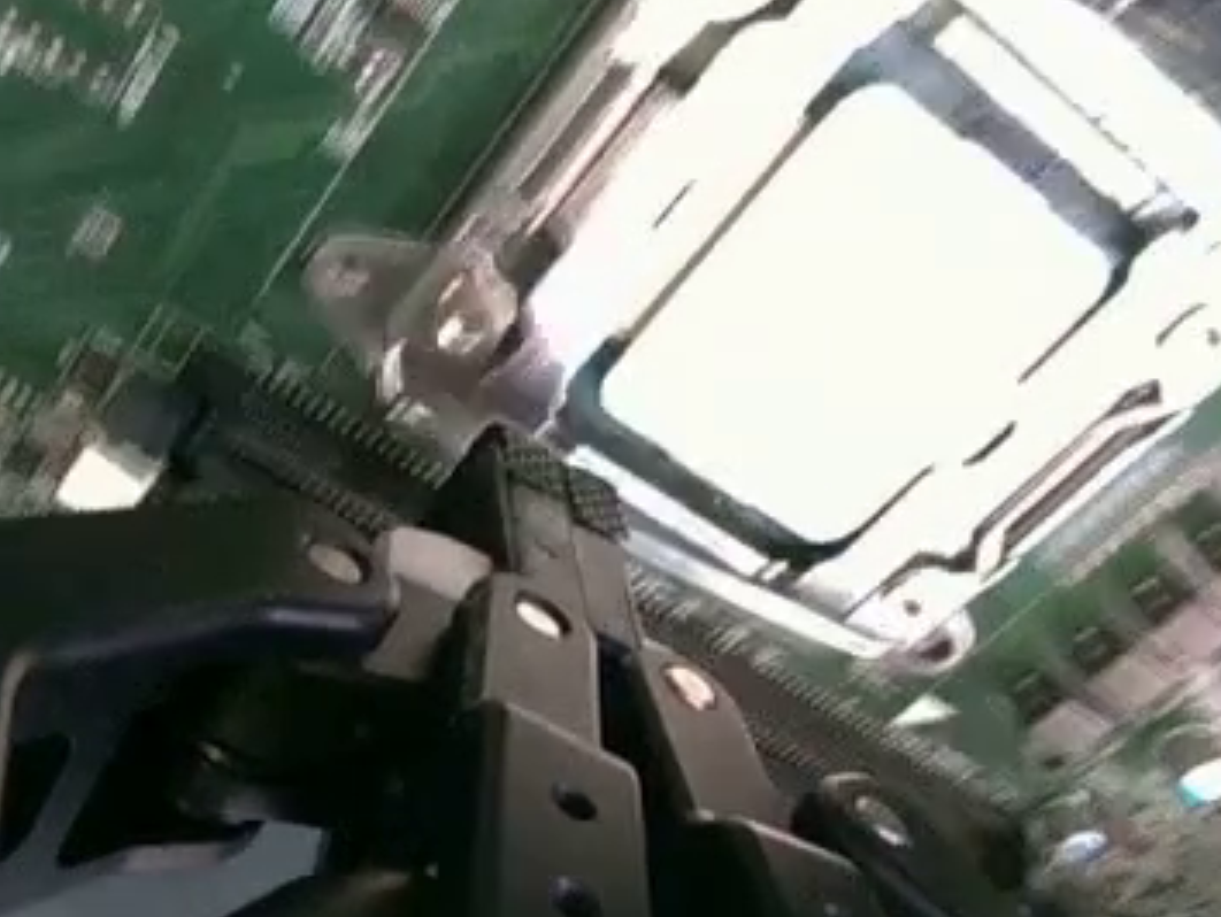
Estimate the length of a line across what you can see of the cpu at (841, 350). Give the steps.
Actual span ≈ 4.7 cm
Edges: (721, 492), (1001, 164)
Apparent span = sqrt((1001 - 721)^2 + (492 - 164)^2) = 431 px
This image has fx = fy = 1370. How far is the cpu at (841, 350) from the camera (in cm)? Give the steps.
Distance = focal length * actual span / apparent span = 1370 * 4.7 / 431 = 14.9 cm
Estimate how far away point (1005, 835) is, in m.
0.207
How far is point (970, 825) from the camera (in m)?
0.208
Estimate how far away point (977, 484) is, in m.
0.166
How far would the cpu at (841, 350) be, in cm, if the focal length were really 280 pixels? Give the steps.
Distance = focal length * actual span / apparent span = 280 * 4.7 / 431 = 3.1 cm
